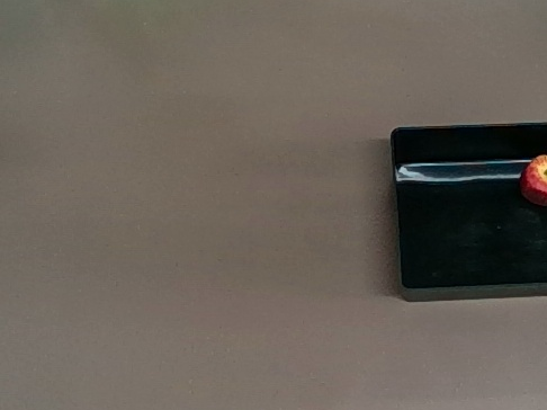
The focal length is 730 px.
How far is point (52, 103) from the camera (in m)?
1.188
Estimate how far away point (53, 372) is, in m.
1.046
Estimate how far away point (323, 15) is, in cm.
123.0
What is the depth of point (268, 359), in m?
1.053
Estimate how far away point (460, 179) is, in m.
1.139
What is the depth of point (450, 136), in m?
1.094
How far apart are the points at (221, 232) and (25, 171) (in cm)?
32.8
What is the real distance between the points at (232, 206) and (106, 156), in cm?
21.9
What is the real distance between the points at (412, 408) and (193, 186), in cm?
47.4
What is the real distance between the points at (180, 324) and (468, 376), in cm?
42.3
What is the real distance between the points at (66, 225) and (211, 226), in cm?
22.0
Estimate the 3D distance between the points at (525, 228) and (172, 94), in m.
0.601
